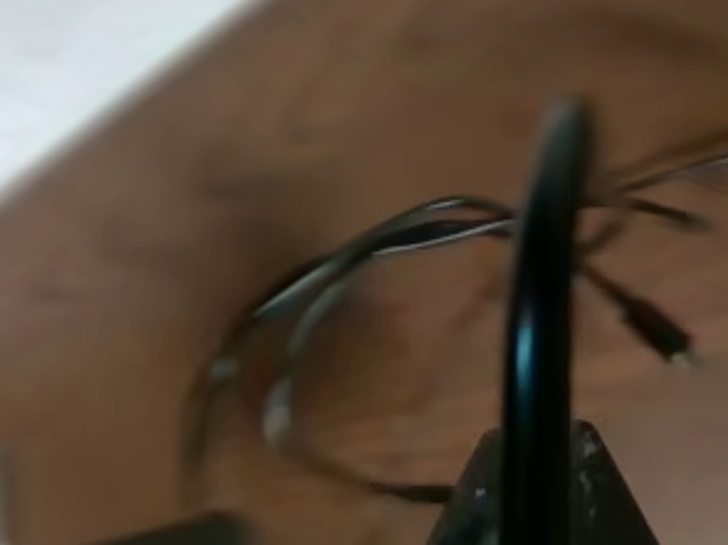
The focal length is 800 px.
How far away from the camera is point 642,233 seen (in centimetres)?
40.1

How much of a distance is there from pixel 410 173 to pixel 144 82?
0.879 ft

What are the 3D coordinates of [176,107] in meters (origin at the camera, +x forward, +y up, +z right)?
(0.634, 0.126, -0.137)

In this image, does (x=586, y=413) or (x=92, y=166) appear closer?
(x=586, y=413)

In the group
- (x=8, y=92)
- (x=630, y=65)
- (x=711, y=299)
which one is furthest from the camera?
(x=8, y=92)

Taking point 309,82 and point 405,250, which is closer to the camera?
point 405,250

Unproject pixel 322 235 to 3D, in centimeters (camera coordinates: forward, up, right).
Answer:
(53.7, 2.5, -2.5)

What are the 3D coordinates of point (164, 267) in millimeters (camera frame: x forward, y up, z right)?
(628, 5, -142)

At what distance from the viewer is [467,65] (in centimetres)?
47.5

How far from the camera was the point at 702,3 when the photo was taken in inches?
15.19

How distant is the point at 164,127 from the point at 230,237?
0.116 metres

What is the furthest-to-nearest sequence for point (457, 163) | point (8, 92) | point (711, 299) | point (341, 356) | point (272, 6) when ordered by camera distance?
point (8, 92) > point (272, 6) > point (341, 356) > point (457, 163) > point (711, 299)

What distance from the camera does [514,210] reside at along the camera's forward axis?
0.449 meters

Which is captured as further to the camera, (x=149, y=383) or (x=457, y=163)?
(x=149, y=383)

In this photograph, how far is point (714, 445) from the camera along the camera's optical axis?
37.2cm

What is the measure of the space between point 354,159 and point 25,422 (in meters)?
0.376

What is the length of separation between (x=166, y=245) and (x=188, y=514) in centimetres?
19.1

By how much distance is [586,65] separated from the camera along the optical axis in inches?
16.77

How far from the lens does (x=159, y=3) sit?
571mm

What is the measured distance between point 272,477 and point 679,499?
0.883ft

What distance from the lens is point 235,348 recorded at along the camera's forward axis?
57.7 centimetres

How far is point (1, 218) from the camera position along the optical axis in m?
0.763

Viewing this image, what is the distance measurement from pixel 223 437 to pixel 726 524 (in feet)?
1.109
